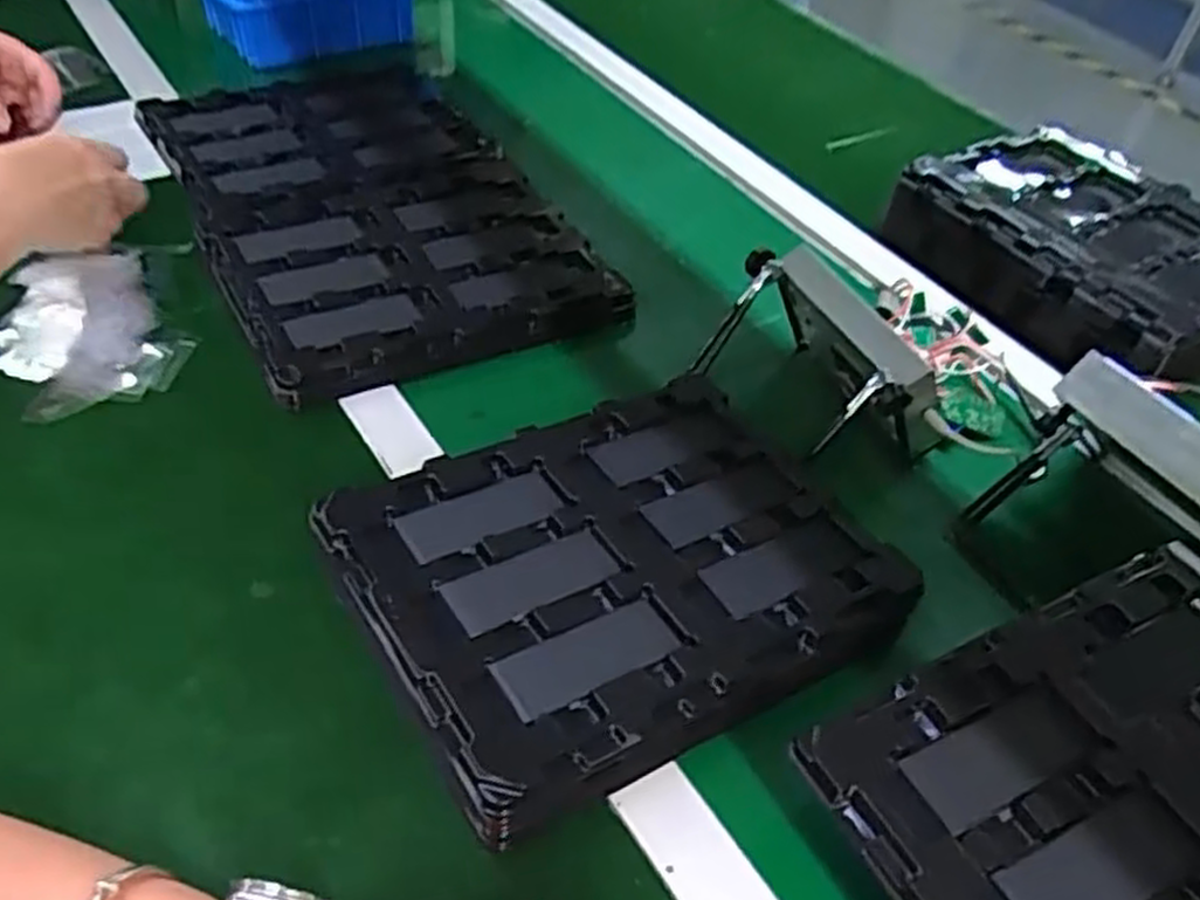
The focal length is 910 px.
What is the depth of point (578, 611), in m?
0.493
